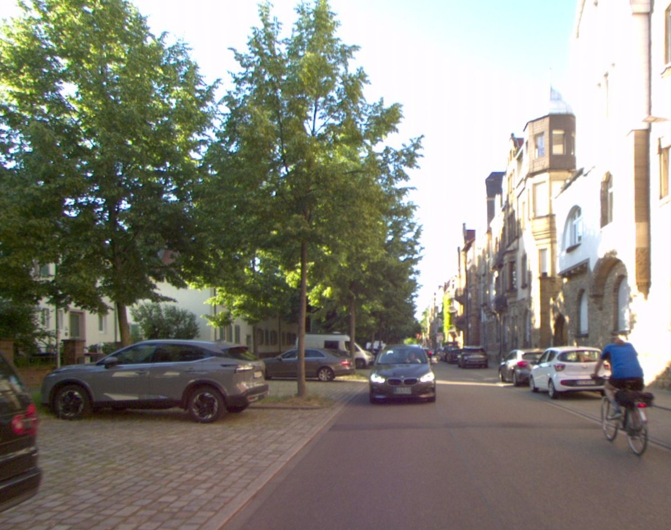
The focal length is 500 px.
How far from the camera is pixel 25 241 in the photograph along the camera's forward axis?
13.1 meters

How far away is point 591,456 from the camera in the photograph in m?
6.60

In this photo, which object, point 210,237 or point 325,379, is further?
point 325,379

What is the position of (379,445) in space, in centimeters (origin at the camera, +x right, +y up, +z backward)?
(76, -299, -787)

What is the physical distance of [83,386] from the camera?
33.1 ft

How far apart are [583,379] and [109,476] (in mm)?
11500

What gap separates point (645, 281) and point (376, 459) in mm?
12589

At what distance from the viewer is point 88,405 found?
32.8 feet

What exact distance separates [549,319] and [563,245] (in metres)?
6.61

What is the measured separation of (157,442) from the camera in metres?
8.58

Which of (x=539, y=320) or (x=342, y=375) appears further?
(x=539, y=320)

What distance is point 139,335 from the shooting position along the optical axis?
34683mm

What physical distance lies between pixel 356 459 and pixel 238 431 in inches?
132

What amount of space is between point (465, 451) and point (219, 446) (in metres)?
4.01

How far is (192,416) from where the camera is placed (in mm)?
9696

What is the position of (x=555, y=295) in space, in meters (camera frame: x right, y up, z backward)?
(13.08, -1.73, -28.03)

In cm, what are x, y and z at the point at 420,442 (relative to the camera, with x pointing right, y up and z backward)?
(151, -303, -809)

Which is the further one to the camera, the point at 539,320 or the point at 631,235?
the point at 539,320

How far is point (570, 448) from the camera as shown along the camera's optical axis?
23.6 ft

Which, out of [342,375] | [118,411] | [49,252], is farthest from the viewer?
[342,375]

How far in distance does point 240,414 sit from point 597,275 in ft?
48.2

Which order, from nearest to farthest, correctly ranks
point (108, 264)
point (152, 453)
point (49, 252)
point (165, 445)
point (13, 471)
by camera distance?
point (13, 471)
point (152, 453)
point (165, 445)
point (49, 252)
point (108, 264)

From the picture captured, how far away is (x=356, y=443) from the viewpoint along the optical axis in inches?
323
